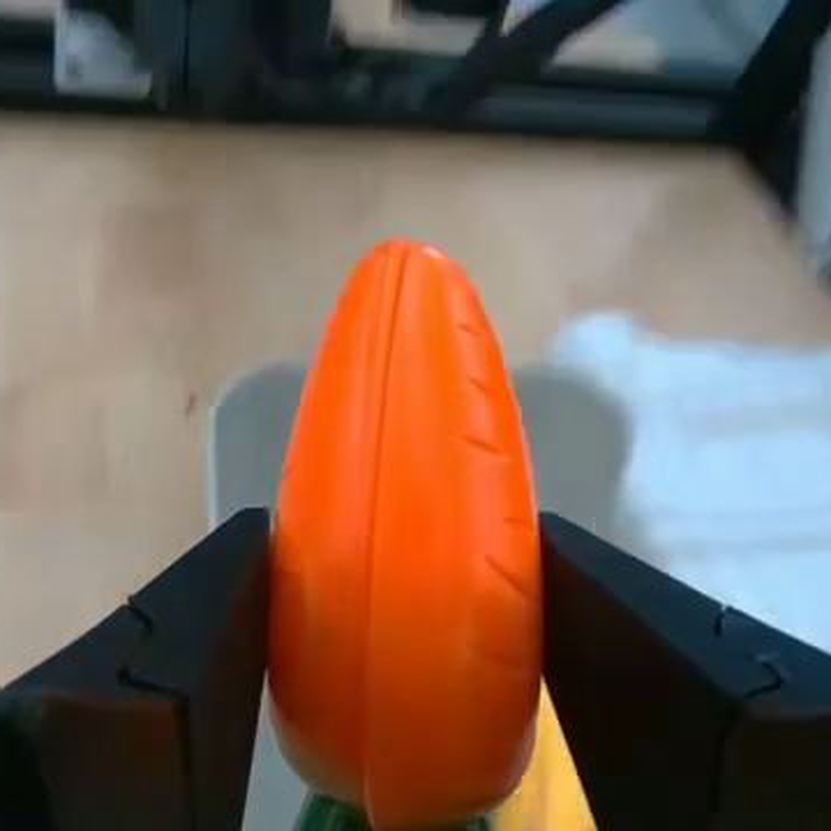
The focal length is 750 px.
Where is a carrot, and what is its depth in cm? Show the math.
Position in the image: (407, 564)
Edges: (275, 535), (536, 535)
Size in pixels = 536 - 275 = 261 px
Real size ~ 3.2 cm
Depth = focal length * real size / size in pixels = 750 * 3.2 / 261 = 9.2 cm
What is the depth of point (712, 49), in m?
0.53
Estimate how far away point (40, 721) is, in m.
0.04
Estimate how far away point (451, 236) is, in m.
0.40
